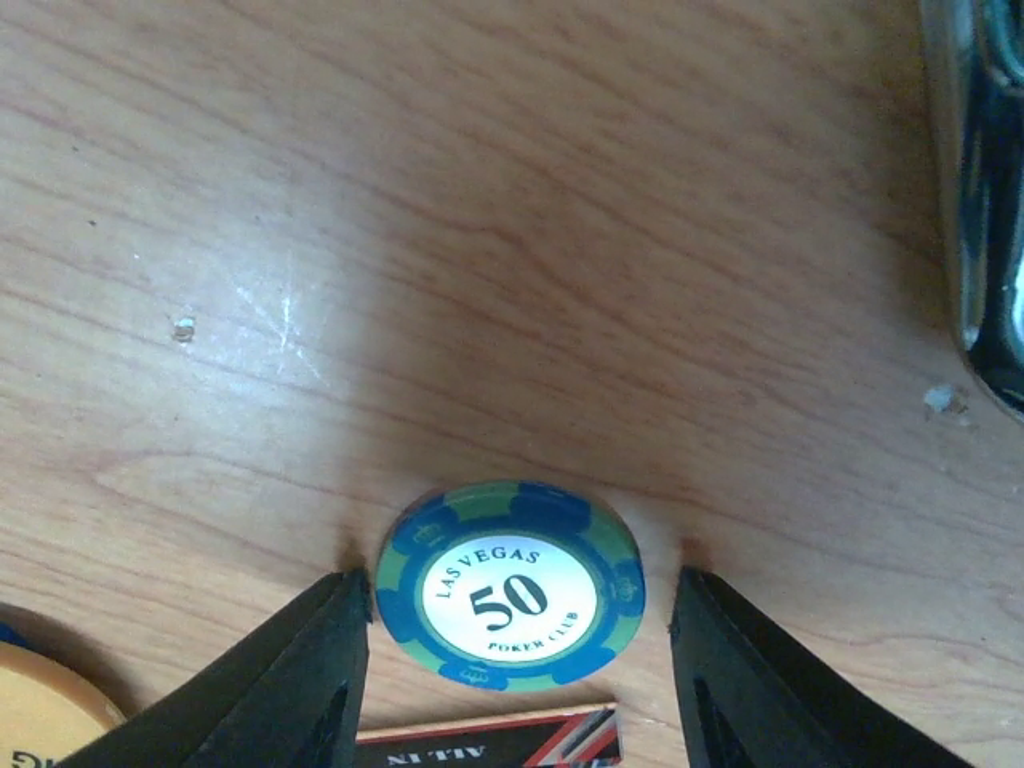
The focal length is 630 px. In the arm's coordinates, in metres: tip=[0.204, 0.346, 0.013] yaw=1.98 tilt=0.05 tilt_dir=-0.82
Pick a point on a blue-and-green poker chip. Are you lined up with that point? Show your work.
Blue-and-green poker chip: pixel (512, 584)
Spot straight below the gripper: (519, 605)
Gap right in the picture ≈ -0.001 m
Gap up in the picture ≈ 0.007 m
Picture right, in the arm's axes = (cos(yaw), sin(yaw)) = (cos(1.98), sin(1.98)) = (-0.398, 0.917)
Picture up, in the arm's axes = (-sin(yaw), cos(yaw)) = (-0.917, -0.398)
Move = gap right × picture right + gap up × picture up = -0.001 × (-0.398, 0.917) + 0.007 × (-0.917, -0.398) = (-0.006, -0.004) m
Goal = tip + move = (0.204, 0.346) + (-0.006, -0.004) = (0.198, 0.342) m
Distance to move = √((-0.006)² + (-0.004)²) = 0.007 m
Lined up (within 0.02 m)? 0.007 < 0.02, so yes
